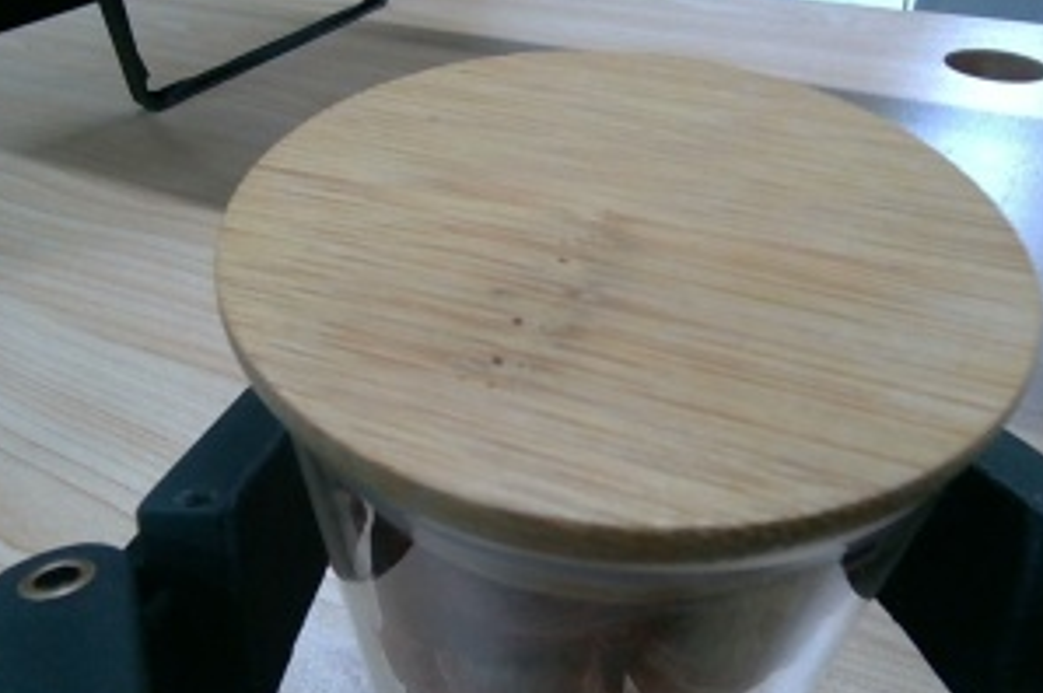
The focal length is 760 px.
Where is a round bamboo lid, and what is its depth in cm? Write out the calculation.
Position in the image: (631, 306)
Edge pixels: (222, 306), (1037, 306)
Apparent size = 1037 - 222 = 815 px
Physical size ≈ 6.5 cm
Depth = focal length × physical size / apparent size = 760 × 6.5 / 815 = 6.1 cm
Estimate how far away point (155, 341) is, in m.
0.198
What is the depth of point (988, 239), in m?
0.067
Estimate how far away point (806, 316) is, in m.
0.060
